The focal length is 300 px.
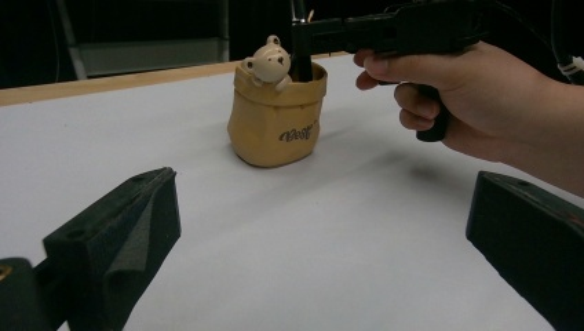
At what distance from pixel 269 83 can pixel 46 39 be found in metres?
1.514

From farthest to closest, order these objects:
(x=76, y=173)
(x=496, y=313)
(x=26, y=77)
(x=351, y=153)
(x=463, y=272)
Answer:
(x=26, y=77) > (x=351, y=153) > (x=76, y=173) > (x=463, y=272) > (x=496, y=313)

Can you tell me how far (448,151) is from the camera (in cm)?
33.3

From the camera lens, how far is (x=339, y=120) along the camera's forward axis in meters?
0.362

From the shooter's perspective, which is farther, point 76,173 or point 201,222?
point 76,173

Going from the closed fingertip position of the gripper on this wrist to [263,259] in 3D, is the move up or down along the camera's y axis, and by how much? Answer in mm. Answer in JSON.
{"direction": "down", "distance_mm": 52}

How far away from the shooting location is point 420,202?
25.5 centimetres

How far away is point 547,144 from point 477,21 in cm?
10.3

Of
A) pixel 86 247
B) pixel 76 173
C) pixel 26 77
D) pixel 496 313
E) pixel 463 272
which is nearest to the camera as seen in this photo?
pixel 86 247

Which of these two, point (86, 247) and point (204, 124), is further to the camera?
point (204, 124)

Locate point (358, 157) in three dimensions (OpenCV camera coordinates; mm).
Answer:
(68, -8, 300)

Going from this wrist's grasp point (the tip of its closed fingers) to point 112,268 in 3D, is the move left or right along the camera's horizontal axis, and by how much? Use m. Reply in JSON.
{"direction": "left", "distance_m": 0.048}

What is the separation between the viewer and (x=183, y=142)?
0.282m

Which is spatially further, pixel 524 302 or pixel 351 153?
pixel 351 153

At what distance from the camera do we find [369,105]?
0.410 metres

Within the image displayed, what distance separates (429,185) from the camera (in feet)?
0.904

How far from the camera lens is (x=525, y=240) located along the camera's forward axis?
69mm

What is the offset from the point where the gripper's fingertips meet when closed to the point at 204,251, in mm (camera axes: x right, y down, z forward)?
(-65, 47, 74)

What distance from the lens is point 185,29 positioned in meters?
1.568

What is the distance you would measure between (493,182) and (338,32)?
180mm

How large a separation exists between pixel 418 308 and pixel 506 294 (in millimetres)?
65

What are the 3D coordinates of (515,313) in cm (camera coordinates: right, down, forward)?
(13.6, 8.9, 17.9)

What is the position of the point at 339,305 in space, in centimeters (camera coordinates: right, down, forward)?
(2.7, 7.9, 16.8)

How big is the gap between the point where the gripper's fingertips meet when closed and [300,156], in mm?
163

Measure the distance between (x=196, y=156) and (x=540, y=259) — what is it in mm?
247

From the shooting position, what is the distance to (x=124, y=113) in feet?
1.026

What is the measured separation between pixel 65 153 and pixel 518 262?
302 mm
